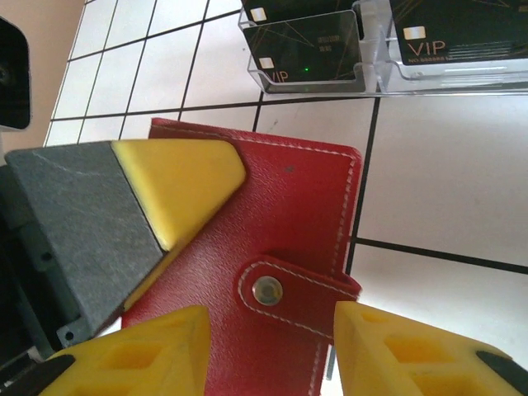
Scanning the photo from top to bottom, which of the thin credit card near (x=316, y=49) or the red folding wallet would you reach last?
the red folding wallet
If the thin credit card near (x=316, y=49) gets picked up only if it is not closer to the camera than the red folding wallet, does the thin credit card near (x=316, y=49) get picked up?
yes
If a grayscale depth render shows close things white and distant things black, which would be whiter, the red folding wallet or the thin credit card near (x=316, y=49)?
the red folding wallet
